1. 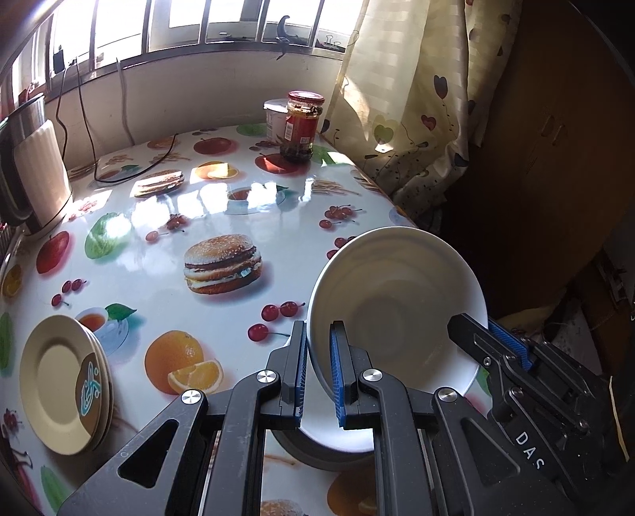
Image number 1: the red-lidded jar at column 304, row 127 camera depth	37.8 cm
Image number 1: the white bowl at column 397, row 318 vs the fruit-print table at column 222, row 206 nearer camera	The white bowl
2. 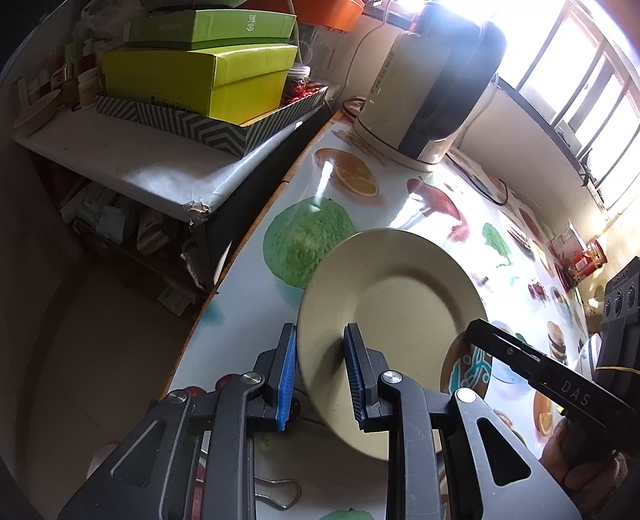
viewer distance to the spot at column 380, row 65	37.7 cm
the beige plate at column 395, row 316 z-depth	14.3 cm
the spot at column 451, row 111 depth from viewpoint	17.4 cm
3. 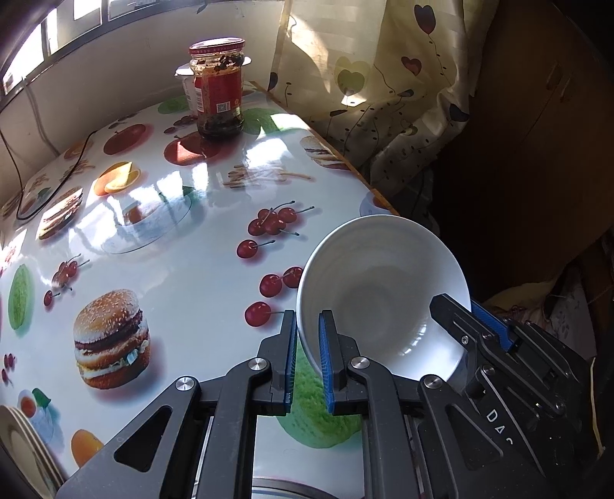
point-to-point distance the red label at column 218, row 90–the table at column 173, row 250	18.5 cm
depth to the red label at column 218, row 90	20.5 cm
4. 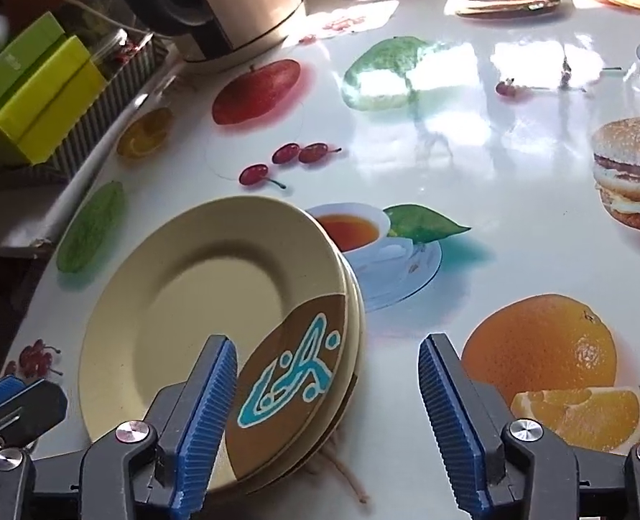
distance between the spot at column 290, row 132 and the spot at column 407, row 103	8.1 cm
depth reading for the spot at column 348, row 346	16.2 cm
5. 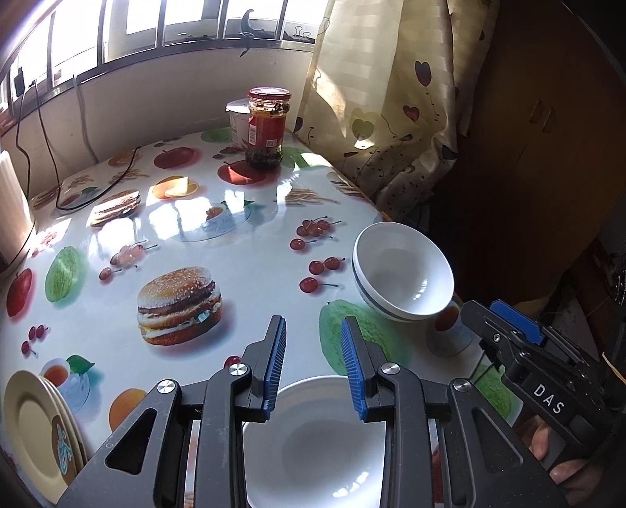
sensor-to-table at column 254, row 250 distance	27.0 cm
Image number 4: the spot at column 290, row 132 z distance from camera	29.2 cm
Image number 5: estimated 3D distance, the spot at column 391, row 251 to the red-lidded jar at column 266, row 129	25.4 cm
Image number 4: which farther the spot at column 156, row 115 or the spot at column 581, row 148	The spot at column 156, row 115
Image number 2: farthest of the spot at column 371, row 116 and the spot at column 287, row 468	The spot at column 371, row 116
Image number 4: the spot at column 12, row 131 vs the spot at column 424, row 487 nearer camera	The spot at column 424, row 487
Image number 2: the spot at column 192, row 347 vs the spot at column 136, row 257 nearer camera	The spot at column 192, row 347
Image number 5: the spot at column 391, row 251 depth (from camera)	24.9 cm
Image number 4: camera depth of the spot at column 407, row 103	26.4 cm
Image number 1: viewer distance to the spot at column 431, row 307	15.3 cm
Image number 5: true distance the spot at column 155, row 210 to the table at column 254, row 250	16.4 cm
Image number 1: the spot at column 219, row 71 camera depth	40.3 cm
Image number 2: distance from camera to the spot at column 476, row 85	14.1 cm
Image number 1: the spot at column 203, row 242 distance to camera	28.1 cm
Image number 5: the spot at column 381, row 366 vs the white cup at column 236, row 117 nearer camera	The spot at column 381, row 366
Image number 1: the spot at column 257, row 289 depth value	26.0 cm
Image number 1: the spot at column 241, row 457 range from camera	4.4 cm
